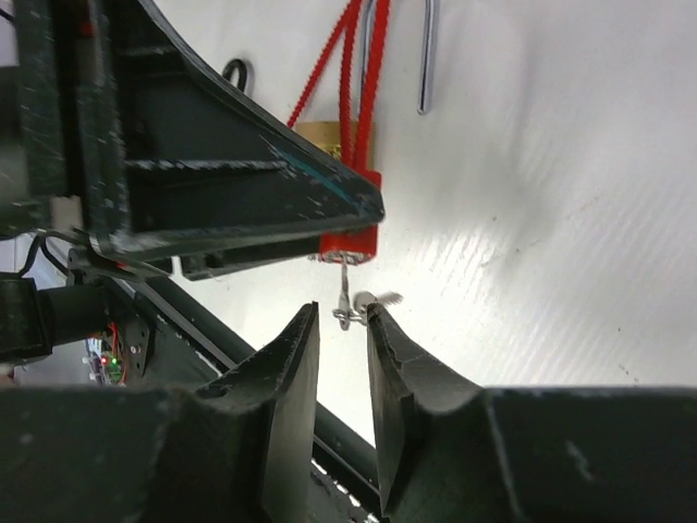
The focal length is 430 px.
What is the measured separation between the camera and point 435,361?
9.4 centimetres

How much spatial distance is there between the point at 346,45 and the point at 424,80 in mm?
53

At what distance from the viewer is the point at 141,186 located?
0.399 ft

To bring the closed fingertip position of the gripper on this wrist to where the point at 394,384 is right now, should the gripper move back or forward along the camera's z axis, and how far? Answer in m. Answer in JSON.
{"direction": "back", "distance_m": 0.069}

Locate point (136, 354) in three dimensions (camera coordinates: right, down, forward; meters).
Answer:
(-0.226, 0.098, 0.450)

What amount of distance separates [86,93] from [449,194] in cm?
17.6

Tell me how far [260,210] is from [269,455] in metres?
0.092

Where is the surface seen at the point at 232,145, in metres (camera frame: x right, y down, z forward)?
(-0.037, -0.038, 0.136)

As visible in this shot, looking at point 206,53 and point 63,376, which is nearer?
point 206,53

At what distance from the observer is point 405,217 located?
0.833ft

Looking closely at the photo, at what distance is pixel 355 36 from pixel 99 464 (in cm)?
27.1

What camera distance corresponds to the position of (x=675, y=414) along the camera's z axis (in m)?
0.033

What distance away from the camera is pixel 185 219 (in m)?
0.130

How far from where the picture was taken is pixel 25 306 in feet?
1.309

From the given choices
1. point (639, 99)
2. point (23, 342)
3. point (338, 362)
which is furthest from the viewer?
point (23, 342)

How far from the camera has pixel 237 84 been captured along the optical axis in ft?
1.043

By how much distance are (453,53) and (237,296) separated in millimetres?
243

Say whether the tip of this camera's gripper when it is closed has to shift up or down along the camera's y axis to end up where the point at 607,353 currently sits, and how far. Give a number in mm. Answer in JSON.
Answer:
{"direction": "down", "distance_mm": 26}

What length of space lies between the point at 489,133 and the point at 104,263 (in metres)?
0.186

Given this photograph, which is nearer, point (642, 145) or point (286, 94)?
point (642, 145)

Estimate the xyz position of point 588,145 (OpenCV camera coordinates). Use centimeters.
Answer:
(11.0, -5.4, 19.3)

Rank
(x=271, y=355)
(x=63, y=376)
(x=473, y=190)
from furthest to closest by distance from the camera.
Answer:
1. (x=63, y=376)
2. (x=473, y=190)
3. (x=271, y=355)

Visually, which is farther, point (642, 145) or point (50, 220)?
point (642, 145)

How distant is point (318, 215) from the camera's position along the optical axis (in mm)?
137

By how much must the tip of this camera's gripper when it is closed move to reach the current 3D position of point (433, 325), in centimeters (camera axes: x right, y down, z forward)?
(5.2, 2.0, 10.1)

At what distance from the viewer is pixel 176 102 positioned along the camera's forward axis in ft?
0.443

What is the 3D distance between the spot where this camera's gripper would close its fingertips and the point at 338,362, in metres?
0.158
